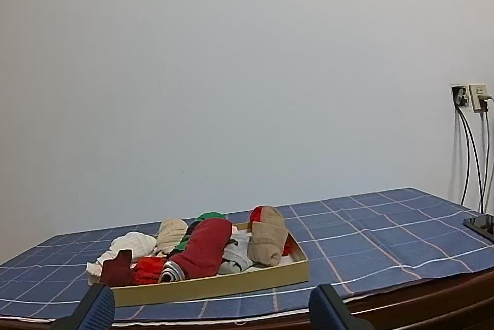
Width across the dark red garment near 202,254, please. Roughly is fine. Say it as you would aloud.
Fifty-eight millimetres
